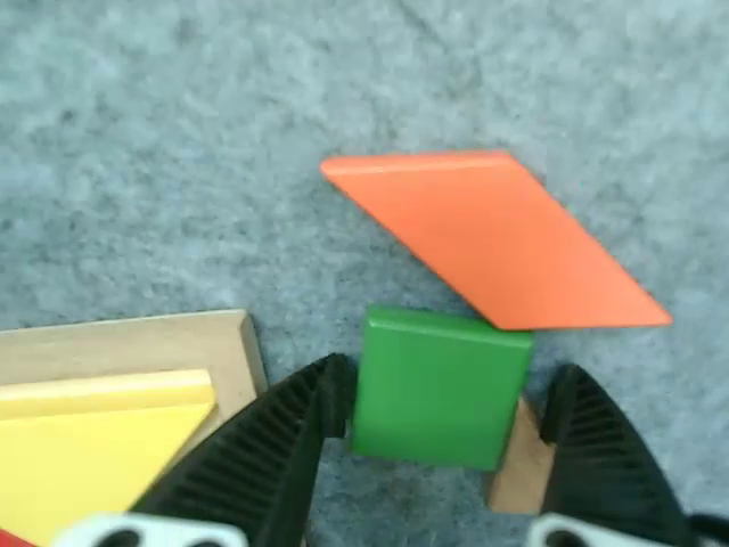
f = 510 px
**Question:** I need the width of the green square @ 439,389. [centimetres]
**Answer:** Just about 3.5 cm.

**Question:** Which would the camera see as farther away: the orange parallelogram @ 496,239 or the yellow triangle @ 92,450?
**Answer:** That's the yellow triangle.

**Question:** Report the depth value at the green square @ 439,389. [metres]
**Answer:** Maybe 0.110 m.

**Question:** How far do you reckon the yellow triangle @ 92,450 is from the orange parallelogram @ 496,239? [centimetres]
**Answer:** Somewhere around 10.4 cm.

